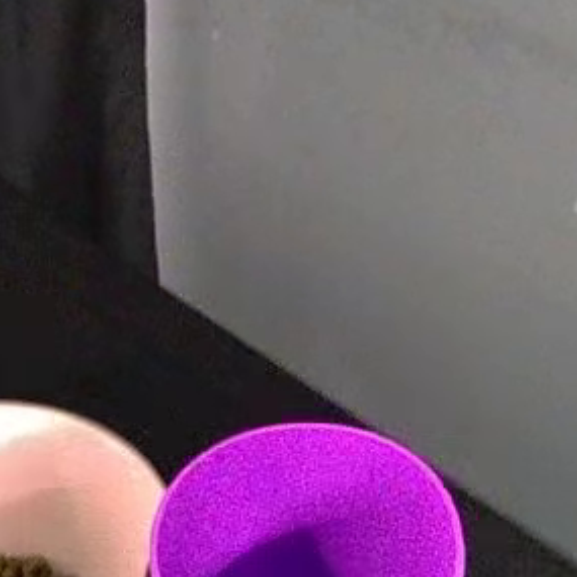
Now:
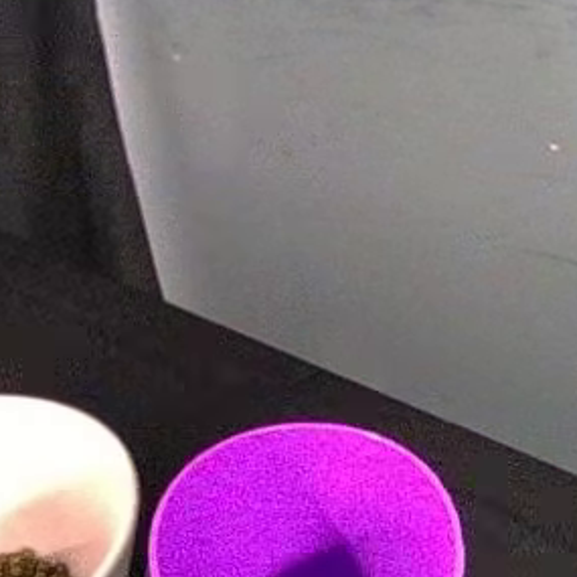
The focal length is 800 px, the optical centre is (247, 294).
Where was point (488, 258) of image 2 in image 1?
[490, 296]
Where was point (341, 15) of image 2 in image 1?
[392, 30]
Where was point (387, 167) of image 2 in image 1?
[408, 188]
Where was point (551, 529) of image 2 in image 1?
out of view
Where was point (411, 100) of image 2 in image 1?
[446, 129]
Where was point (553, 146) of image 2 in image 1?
out of view
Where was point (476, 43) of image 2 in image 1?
[523, 89]
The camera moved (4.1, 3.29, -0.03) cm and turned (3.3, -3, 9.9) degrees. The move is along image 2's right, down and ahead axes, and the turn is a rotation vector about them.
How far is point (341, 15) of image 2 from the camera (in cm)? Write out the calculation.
In image 1: (392, 30)
Lens distortion: small
Corrected for the turn = (392, 30) rotated by (-3.3, 3, -9.9) degrees = (389, 54)
Parallax in x = 389 - 341 = 48 px
Pixels from centre = 389 - 247 = 142 px
Depth = (focal length × move right - pixels from centre × move ahead) / parallax = (800 × 4.1 - 142 × (-0.03)) / 48 = (3280 - (-4.26)) / 48 = 3284.26 / 48 = 68.4 cm
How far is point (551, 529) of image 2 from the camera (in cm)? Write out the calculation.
In image 1: out of view, so can't triangulate
Depth ≈ 32.7 cm
